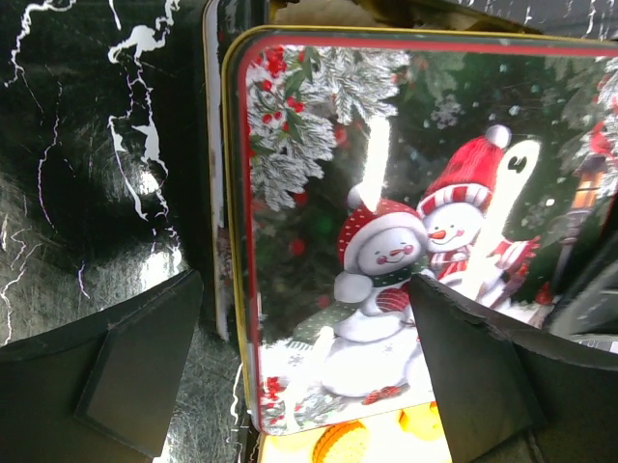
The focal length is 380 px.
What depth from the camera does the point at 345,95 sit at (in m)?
0.109

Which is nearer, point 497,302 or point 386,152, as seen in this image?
point 386,152

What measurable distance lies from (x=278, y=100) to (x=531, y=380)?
0.293 feet

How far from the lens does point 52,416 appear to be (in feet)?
0.208

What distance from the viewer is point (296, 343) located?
0.145 metres

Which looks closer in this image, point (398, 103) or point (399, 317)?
point (398, 103)

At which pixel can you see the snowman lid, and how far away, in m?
(319, 145), 0.112 m

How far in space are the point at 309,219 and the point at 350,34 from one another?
0.055 metres

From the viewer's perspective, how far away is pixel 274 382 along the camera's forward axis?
0.152 meters

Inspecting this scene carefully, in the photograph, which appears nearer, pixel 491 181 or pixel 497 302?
pixel 491 181

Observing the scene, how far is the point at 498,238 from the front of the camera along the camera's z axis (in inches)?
5.99

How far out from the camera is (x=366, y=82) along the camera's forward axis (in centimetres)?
10.9

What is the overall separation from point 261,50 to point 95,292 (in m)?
0.126

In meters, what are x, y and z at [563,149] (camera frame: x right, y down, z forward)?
(0.097, -0.033, 0.143)

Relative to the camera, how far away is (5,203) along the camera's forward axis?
0.446 feet

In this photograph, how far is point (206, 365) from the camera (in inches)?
7.99

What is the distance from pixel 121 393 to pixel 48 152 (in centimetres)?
10.1

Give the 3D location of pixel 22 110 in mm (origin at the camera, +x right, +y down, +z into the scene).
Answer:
(-102, -44, 131)
